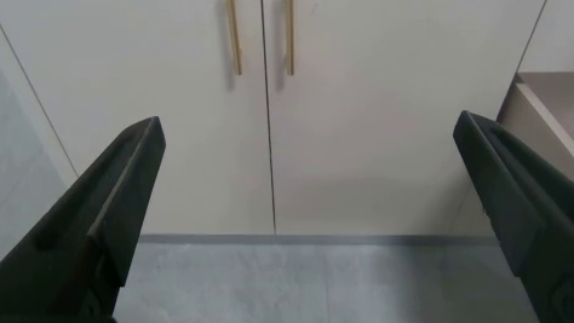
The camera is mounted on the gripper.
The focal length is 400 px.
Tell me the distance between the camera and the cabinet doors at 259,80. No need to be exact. The camera is 63 cm from the cabinet doors at 259,80.
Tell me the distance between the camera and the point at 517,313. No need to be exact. The camera is 90 cm from the point at 517,313.
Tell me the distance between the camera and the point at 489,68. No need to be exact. The camera is 62 cm from the point at 489,68.
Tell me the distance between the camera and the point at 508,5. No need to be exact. The camera is 55 cm from the point at 508,5.
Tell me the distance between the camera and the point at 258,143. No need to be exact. The camera is 73 cm from the point at 258,143.
